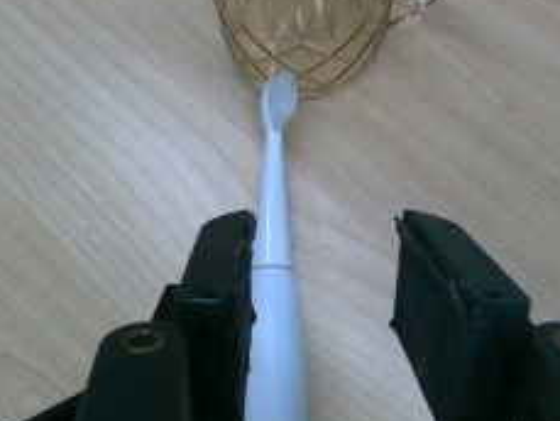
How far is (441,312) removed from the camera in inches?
3.13

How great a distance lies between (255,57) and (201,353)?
16.2 centimetres

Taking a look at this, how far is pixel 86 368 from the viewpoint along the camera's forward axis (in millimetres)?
195

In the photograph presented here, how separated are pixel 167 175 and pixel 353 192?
77 millimetres

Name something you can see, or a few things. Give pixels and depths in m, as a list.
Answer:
- cup (326, 1): 0.179 m
- toothbrush (270, 331): 0.182 m

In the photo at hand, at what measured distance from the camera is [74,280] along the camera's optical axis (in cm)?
20.8

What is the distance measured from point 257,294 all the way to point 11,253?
0.10 meters

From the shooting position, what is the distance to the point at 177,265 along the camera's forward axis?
207mm

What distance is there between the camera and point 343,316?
0.20 metres

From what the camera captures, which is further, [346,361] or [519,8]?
[519,8]

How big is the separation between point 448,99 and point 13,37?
20.1cm

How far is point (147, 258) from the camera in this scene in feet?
0.69

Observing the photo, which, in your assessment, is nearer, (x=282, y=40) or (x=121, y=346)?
(x=121, y=346)

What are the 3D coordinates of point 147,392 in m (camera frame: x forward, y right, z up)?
(0.060, -0.015, -0.021)

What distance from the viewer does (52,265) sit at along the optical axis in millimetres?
210

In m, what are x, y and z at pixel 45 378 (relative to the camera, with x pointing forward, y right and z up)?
(0.195, -0.087, -0.062)

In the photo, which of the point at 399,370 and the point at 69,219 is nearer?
the point at 399,370

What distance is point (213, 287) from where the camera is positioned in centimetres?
7.6
